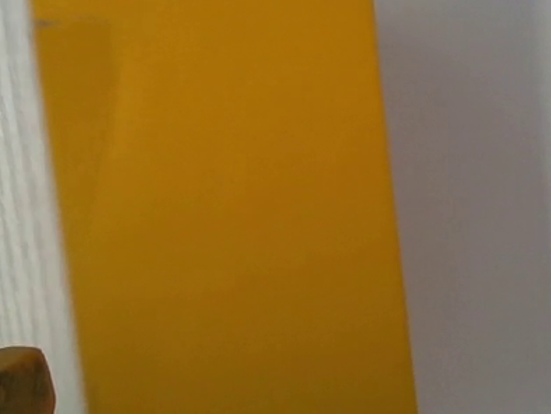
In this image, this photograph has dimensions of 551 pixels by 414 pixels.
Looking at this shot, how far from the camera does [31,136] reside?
17.6 cm

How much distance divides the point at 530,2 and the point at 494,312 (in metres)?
0.103

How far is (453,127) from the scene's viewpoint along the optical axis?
17.3cm

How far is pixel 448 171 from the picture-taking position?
175 millimetres

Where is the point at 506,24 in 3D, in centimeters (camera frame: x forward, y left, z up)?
(17.0, -7.6, 6.0)

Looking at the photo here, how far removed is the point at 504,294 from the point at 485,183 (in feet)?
0.123

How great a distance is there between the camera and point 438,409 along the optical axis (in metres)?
0.182

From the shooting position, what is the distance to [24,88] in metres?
0.174

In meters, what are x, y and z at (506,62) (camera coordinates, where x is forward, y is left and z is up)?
(0.171, -0.076, 0.047)

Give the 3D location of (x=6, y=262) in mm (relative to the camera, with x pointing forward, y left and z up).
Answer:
(179, 84, -17)

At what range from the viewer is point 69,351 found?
0.597 feet

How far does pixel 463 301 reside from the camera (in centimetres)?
17.8

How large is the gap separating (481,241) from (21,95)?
154 millimetres

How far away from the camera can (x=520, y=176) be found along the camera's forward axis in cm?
17.4

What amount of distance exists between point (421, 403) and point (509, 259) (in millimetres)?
56

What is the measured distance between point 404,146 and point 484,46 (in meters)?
0.042

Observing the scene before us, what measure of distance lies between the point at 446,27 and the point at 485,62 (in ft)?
0.056

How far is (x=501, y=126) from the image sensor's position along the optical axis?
0.567ft
